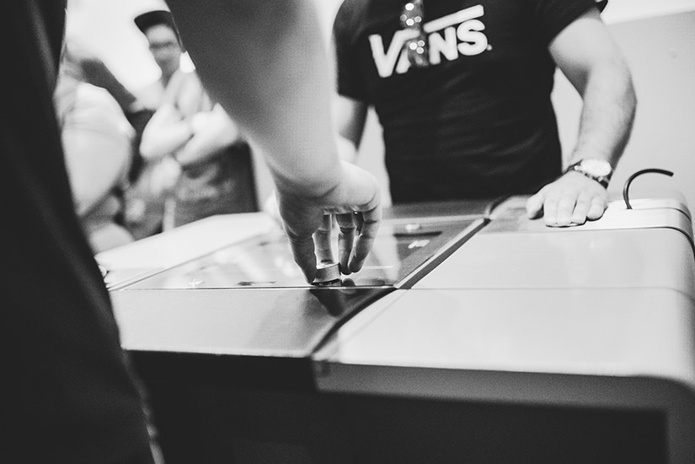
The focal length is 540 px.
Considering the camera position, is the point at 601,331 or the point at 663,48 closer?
the point at 601,331

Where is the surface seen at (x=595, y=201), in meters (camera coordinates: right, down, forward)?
(0.43, -0.05, 0.93)

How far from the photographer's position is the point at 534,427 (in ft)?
1.51

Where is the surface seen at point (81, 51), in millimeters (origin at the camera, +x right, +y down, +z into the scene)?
(-1449, -979, 2941)

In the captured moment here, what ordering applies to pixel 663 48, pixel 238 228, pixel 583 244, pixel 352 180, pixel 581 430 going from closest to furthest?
pixel 581 430, pixel 352 180, pixel 583 244, pixel 238 228, pixel 663 48

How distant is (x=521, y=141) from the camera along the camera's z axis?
1442mm

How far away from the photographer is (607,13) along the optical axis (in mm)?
1955

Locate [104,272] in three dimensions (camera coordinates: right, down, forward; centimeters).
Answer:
(-47, 8, 104)

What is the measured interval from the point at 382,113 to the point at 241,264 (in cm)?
81

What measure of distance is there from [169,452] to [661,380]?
1.76ft

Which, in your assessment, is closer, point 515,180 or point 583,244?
point 583,244

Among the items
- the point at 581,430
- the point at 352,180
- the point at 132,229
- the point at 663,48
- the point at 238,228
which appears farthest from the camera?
the point at 132,229

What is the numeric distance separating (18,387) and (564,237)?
720 millimetres

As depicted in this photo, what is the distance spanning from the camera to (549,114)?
1492mm

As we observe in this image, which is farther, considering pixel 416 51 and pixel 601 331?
pixel 416 51

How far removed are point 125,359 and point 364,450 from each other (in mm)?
286

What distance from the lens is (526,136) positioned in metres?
1.45

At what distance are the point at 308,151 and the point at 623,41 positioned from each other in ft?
6.22

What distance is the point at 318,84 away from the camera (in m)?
0.43

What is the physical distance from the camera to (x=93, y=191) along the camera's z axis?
70.1 inches

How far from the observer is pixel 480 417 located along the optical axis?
1.56 ft

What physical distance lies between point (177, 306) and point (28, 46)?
1.50 feet

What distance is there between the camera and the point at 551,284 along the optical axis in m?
0.59
